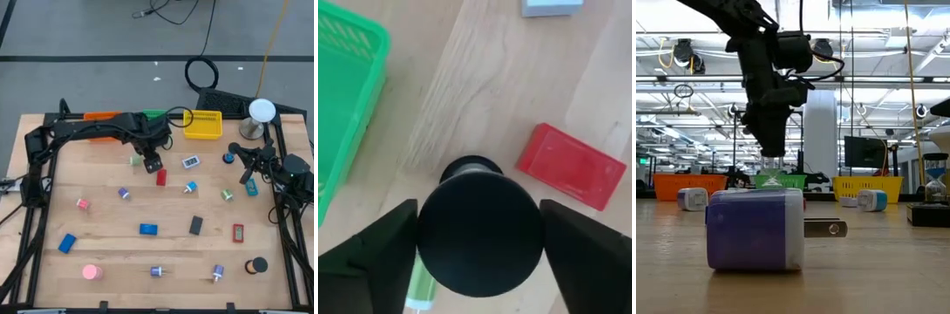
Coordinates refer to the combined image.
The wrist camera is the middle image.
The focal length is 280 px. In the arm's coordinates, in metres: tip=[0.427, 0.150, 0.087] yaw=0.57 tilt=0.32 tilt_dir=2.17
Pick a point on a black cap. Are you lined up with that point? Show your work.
Black cap: at (477, 235)
Spot straight below the gripper: (477, 209)
Gap right in the image ~ -0.002 m
Gap up in the image ~ -0.006 m
Image right, in the arm's axes = (cos(yaw), sin(yaw)) = (cos(0.57), sin(0.57)) = (0.842, 0.540)
Image up, in the arm's axes = (-sin(yaw), cos(yaw)) = (-0.540, 0.842)
Move = gap right * image right + gap up * image up = -0.002 * (0.842, 0.540) + (-0.006) * (-0.540, 0.842) = (0.002, -0.006) m
Target = tip + move = (0.427, 0.150) + (0.002, -0.006) = (0.429, 0.144) m
Distance to move = sqrt(0.002**2 + (-0.006)**2) = 0.006 m
Lined up (within 0.02 m)? 0.006 < 0.02, so yes
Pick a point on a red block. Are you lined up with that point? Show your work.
Red block: at (571, 166)
Spot straight below the gripper: (477, 209)
Gap right in the image ~ 0.064 m
Gap up in the image ~ 0.013 m
Image right, in the arm's axes = (cos(yaw), sin(yaw)) = (cos(0.57), sin(0.57)) = (0.842, 0.540)
Image up, in the arm's axes = (-sin(yaw), cos(yaw)) = (-0.540, 0.842)
Move = gap right * image right + gap up * image up = 0.064 * (0.842, 0.540) + 0.013 * (-0.540, 0.842) = (0.047, 0.046) m
Target = tip + move = (0.427, 0.150) + (0.047, 0.046) = (0.474, 0.196) m
Distance to move = sqrt(0.047**2 + 0.046**2) = 0.066 m
Lined up (within 0.02 m)? 0.066 >= 0.02, so no
